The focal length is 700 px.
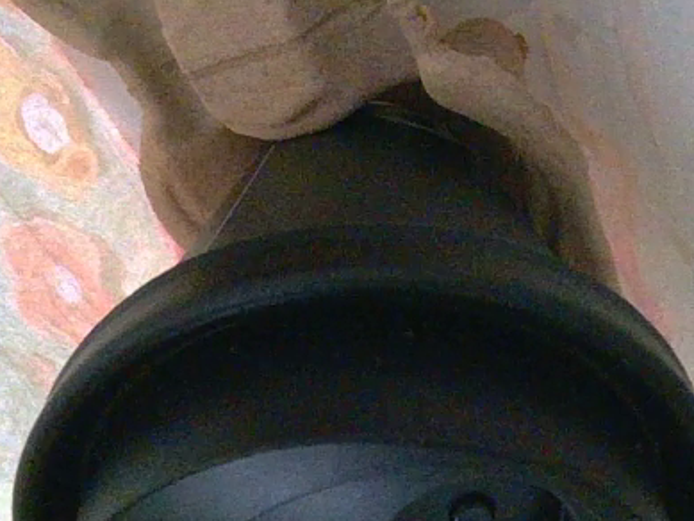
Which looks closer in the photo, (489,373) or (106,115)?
(489,373)

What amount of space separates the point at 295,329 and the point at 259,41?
2.90 inches

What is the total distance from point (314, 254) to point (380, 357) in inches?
0.51

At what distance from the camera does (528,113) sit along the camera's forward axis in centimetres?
11.5

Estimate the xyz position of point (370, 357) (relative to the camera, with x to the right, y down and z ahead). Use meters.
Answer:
(0.002, 0.009, 0.067)

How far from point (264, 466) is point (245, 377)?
1.0 cm

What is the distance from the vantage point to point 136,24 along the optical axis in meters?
0.141

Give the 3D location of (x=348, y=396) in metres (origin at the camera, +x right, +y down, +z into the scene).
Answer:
(0.000, 0.013, 0.064)

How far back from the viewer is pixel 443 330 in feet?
0.232

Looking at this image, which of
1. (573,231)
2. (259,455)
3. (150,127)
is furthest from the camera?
(150,127)

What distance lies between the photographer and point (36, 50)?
6.78 inches

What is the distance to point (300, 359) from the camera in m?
0.068

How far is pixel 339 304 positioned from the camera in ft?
0.230

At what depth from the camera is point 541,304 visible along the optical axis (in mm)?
70

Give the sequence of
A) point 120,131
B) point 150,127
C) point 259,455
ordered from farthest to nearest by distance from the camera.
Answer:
point 120,131 → point 150,127 → point 259,455

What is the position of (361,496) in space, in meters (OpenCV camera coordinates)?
(0.001, 0.024, 0.068)

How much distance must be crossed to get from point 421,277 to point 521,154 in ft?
0.194

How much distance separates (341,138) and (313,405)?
72 millimetres

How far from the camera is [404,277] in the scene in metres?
0.069

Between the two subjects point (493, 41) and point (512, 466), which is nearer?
point (512, 466)

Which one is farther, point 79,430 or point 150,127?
point 150,127

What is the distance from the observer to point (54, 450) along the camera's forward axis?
78 mm

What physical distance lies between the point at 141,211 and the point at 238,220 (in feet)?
0.339
